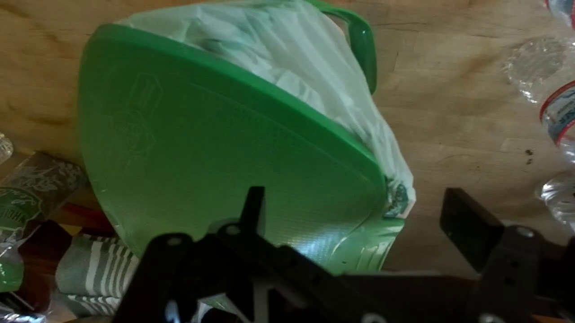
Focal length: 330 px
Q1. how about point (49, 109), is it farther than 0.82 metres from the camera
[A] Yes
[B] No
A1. B

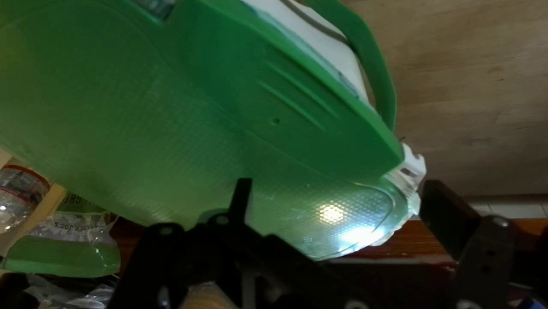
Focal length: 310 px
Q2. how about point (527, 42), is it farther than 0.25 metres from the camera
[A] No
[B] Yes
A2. B

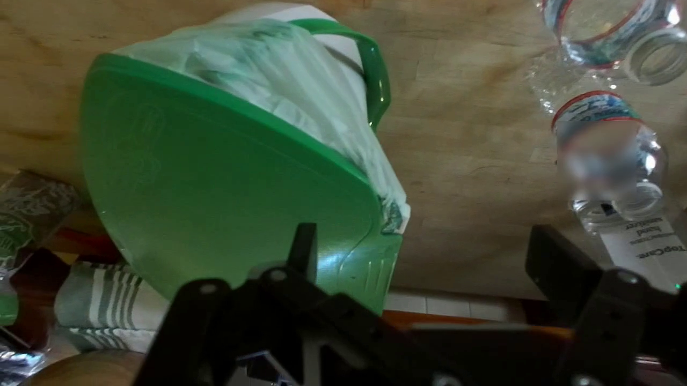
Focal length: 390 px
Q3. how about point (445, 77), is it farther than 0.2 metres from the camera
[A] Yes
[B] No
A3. A

